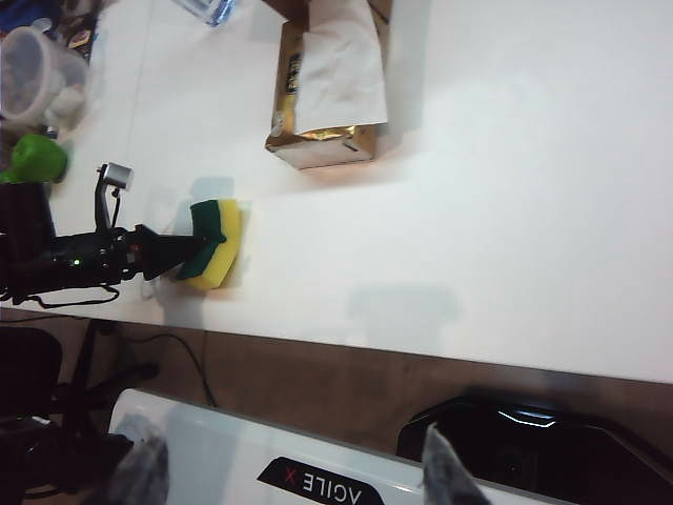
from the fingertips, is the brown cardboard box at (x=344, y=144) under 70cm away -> yes
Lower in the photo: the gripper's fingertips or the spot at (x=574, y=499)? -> the spot at (x=574, y=499)
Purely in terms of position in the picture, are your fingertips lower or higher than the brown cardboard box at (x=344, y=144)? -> lower
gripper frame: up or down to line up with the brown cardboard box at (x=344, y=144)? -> down
